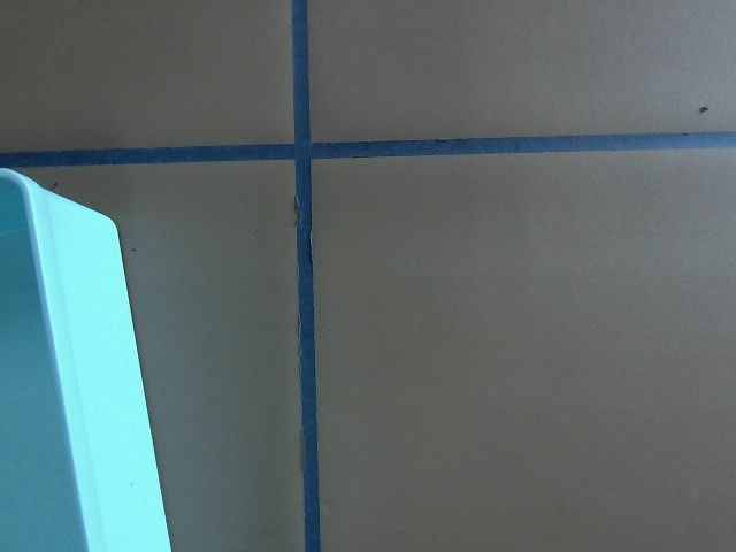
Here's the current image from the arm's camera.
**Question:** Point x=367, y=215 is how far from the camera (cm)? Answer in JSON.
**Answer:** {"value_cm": 33.9}

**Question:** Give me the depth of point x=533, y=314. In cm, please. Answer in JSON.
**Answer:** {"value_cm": 34.0}

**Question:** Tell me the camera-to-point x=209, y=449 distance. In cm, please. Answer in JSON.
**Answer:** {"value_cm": 34.0}

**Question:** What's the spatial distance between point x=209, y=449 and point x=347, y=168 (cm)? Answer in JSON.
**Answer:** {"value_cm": 20.0}

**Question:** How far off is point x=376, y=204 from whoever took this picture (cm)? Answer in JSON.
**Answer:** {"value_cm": 33.9}

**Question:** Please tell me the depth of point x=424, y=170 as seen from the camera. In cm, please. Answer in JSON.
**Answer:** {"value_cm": 33.9}

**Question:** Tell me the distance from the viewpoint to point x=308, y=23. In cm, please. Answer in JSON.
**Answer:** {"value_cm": 33.8}

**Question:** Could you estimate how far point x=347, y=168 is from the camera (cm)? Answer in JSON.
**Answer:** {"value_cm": 33.8}

